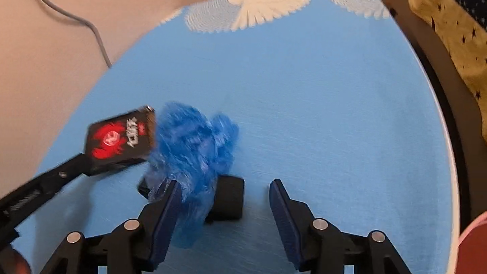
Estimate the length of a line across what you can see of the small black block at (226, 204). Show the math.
Real size ≈ 2.9 cm
Edge pixels: (223, 221), (233, 176)
Size in pixels = √((233 − 223)² + (221 − 176)²) = 46 px
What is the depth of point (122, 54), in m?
0.347
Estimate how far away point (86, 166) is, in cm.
16.2
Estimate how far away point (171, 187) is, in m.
0.102
